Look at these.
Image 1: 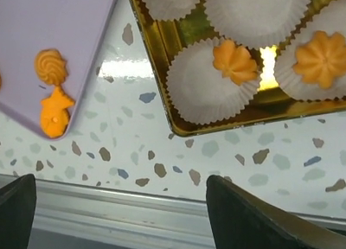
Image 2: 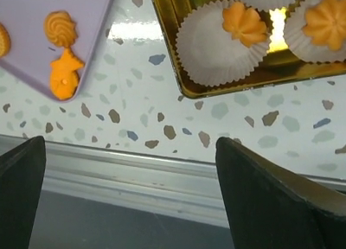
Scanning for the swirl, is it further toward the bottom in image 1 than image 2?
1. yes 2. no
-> 1
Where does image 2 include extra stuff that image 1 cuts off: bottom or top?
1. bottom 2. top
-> 1
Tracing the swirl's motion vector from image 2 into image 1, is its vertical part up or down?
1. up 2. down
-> 2
